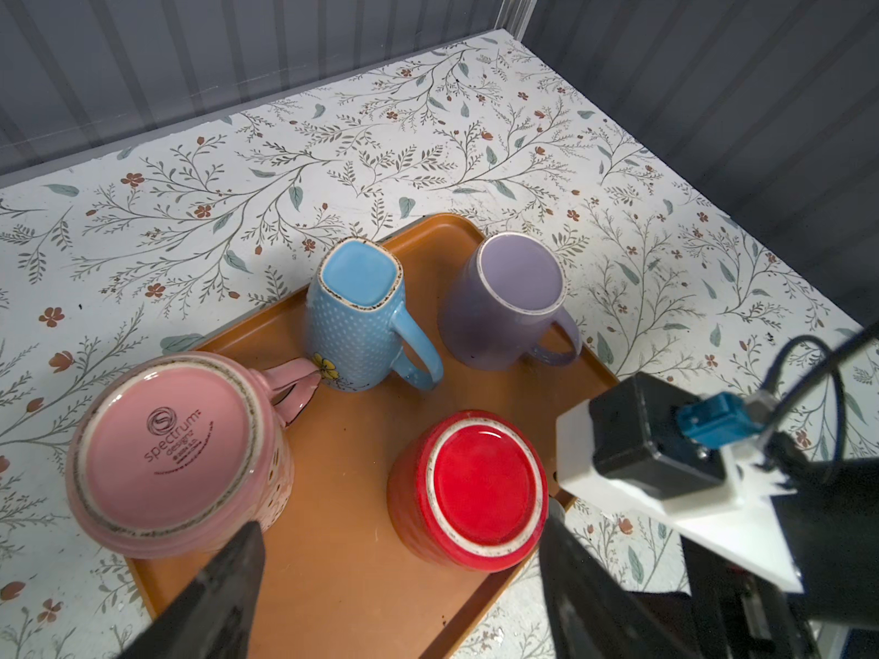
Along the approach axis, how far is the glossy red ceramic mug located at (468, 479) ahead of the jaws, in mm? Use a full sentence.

The approach-axis offset between the TCP and the glossy red ceramic mug located at (468, 479) is 91 mm.

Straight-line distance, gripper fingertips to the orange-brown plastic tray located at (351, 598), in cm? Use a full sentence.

Measured at the fingertips, my distance to the orange-brown plastic tray located at (351, 598) is 19.7 cm.

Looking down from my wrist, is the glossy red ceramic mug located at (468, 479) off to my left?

No

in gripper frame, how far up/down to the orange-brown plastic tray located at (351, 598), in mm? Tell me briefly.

Move the gripper 175 mm down.

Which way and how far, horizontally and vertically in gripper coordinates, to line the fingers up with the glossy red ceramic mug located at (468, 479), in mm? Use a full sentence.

It's 40 mm right and 78 mm down in the gripper's frame.

